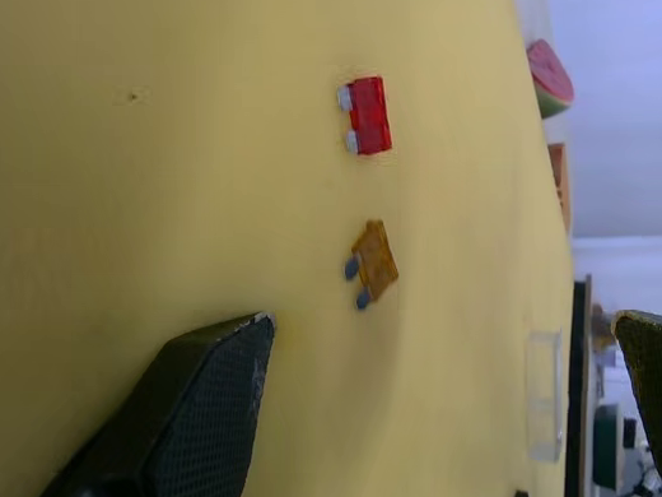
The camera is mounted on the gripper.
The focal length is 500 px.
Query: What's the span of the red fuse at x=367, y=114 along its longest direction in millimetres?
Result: In the real world, the longest dimension of the red fuse at x=367, y=114 is about 18 mm.
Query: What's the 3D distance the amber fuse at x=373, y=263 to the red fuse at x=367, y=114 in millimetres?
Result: The vector from the amber fuse at x=373, y=263 to the red fuse at x=367, y=114 has a length of 38 mm.
